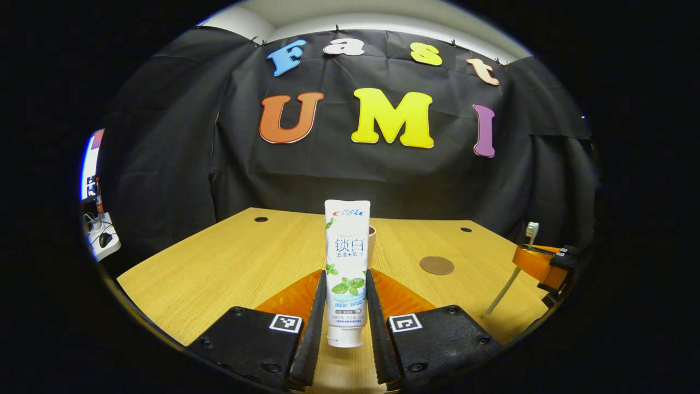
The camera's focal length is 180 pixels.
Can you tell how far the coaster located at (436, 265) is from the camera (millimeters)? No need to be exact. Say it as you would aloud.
three hundred forty-nine millimetres
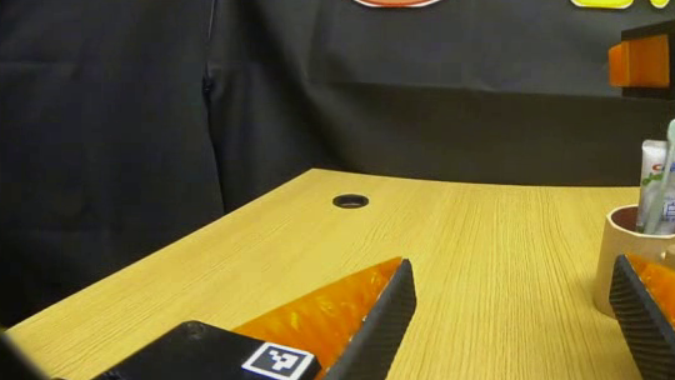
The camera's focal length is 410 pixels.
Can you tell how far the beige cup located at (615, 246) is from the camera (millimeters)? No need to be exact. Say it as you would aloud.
two hundred fifty millimetres
